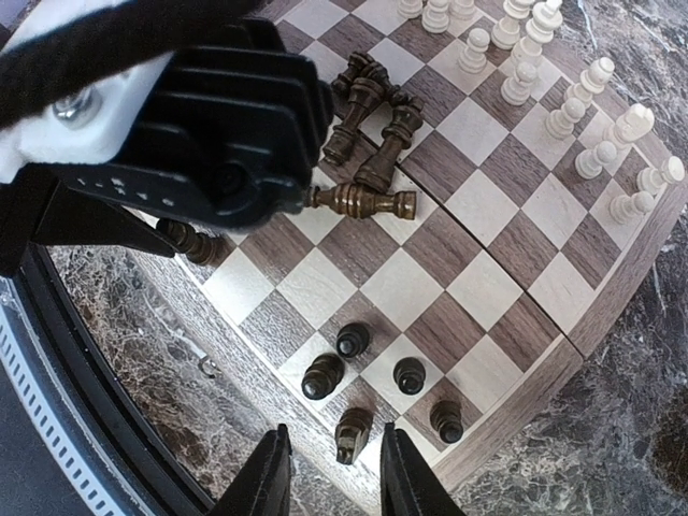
1. By how much, and which way, is the board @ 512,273 off to the side of the gripper? A rough figure will do. Say it as you would aloud.
eighty-eight millimetres right
2. Where is the dark pawn @ 410,371 left-right relative to the gripper fingers, and how far? A rough figure will do. Say it as you would aloud.
thirty-two millimetres right
3. How far does the hand have to reach forward to get level with the board? A rough figure will do. Say it as you would aloud.
eighty-eight millimetres
